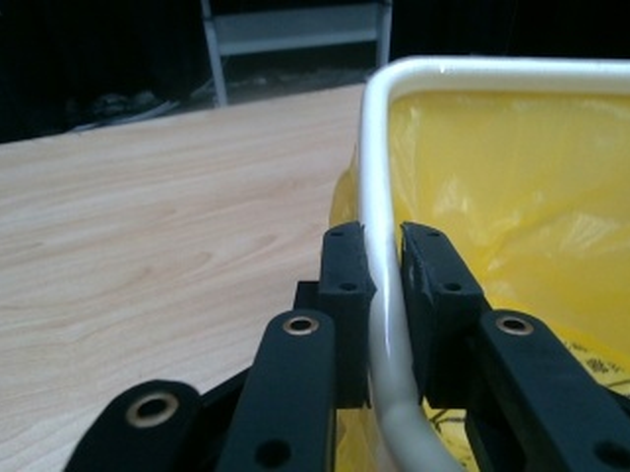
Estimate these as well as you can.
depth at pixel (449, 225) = 193mm
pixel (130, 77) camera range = 1917mm
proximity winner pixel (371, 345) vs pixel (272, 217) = Pixel (371, 345)
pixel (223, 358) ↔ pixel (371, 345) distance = 183mm
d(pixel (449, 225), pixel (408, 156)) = 40mm
